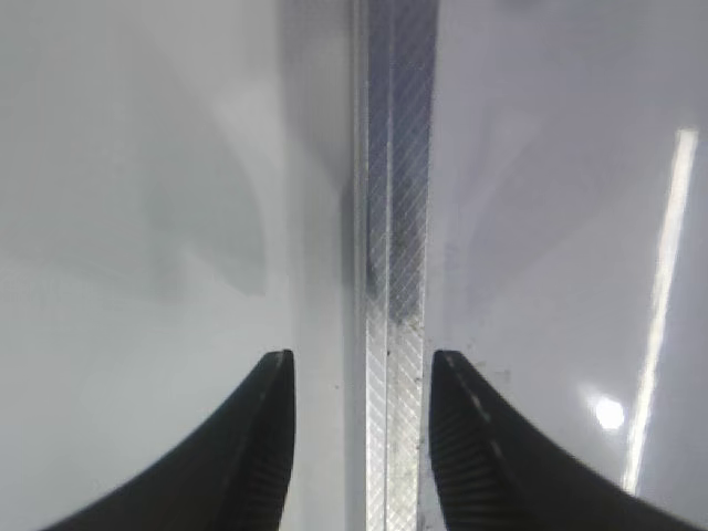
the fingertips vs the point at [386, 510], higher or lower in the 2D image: higher
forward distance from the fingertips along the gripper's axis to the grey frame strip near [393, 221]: 0.041 metres
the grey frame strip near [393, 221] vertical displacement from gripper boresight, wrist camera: up by 0.030 metres
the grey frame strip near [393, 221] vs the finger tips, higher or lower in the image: higher
